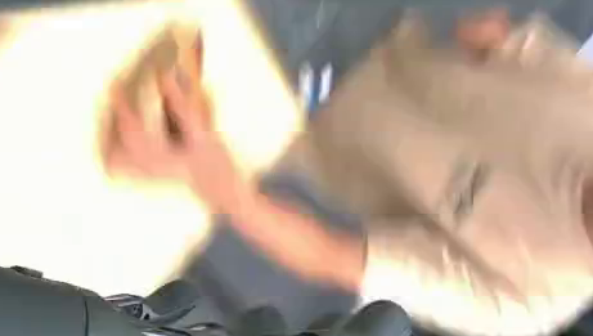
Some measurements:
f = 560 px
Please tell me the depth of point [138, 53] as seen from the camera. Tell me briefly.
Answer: The z-distance from the camera to point [138, 53] is 50.0 cm.
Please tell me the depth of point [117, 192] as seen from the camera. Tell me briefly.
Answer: The z-distance from the camera to point [117, 192] is 56.2 cm.
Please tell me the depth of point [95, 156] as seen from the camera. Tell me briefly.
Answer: The z-distance from the camera to point [95, 156] is 51.9 cm.
